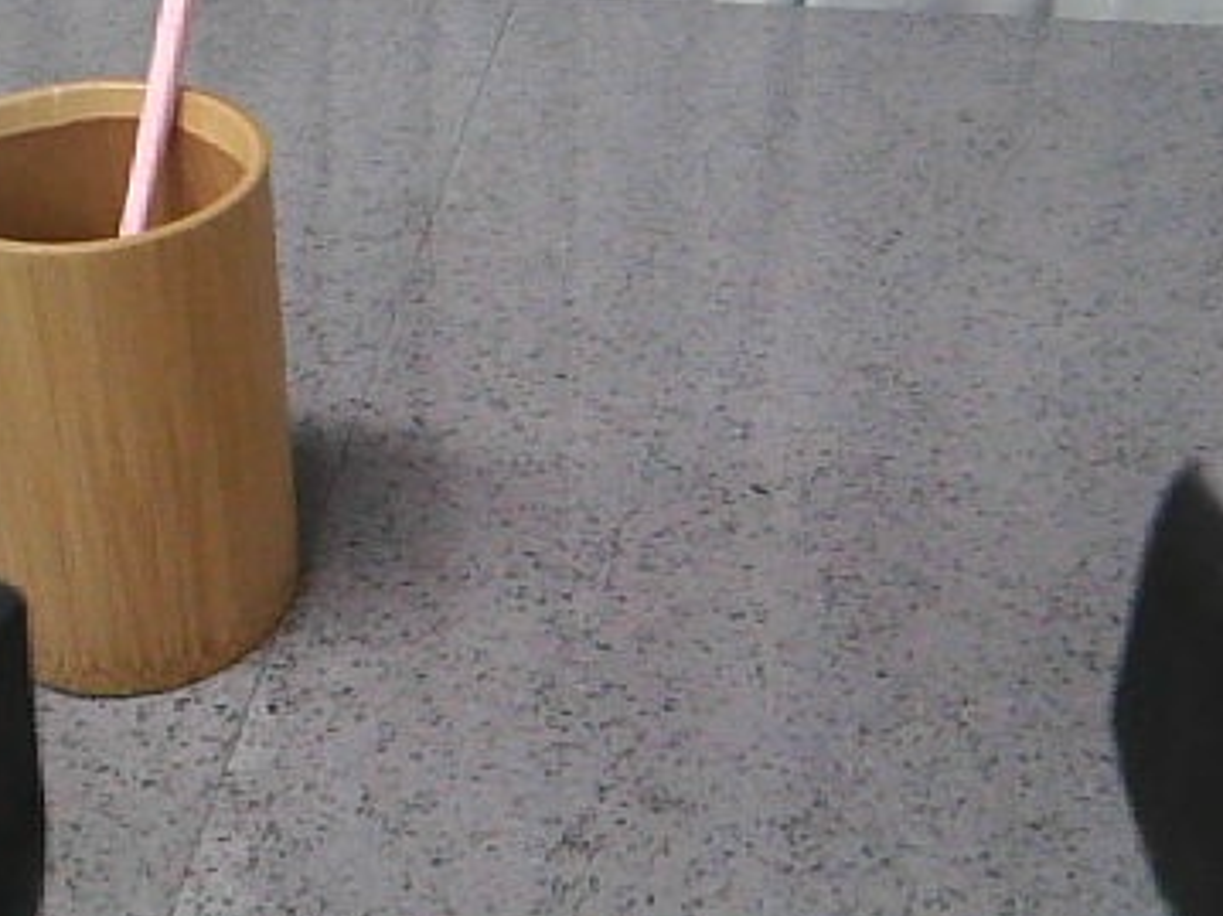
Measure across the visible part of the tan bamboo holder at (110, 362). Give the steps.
Real size: about 15.0 cm
Edges: (69, 87), (186, 681)
Size in pixels = sqrt((186 - 69)^2 + (681 - 87)^2) = 605 px
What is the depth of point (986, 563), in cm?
45.8
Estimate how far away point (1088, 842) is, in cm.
37.9
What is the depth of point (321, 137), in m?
0.675
